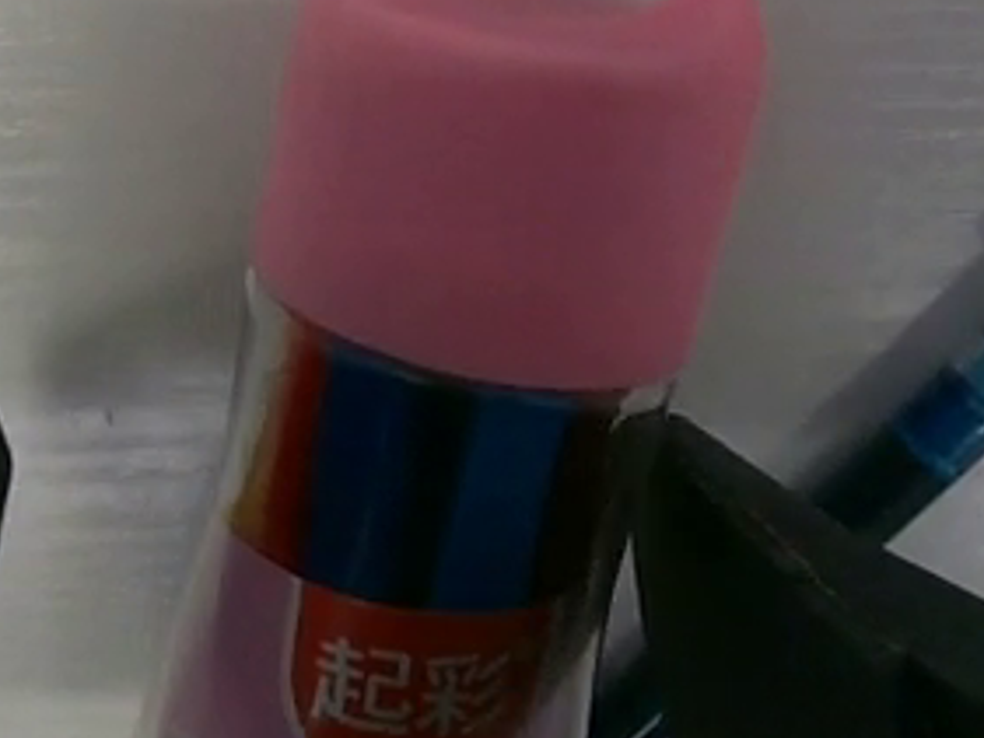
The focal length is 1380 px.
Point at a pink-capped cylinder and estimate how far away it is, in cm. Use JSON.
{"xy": [509, 155], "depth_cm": 11.7}
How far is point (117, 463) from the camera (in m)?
0.17
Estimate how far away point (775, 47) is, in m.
0.14
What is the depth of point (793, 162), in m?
0.15
